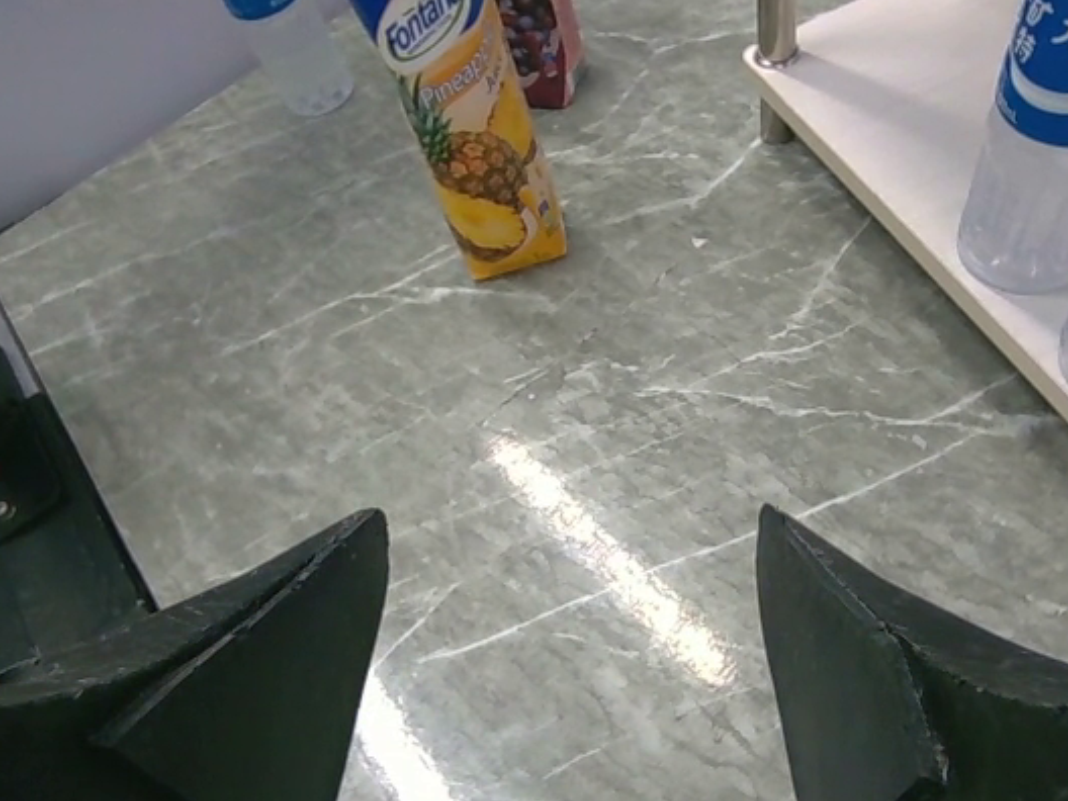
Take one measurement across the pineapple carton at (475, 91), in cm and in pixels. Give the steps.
Physical span: about 6.6 cm
Endpoints: (406, 114), (516, 79)
Span in pixels = sqrt((516 - 406)^2 + (114 - 79)^2) = 115 px
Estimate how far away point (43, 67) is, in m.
0.70
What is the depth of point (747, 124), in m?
0.60
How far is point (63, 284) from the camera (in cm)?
66.0
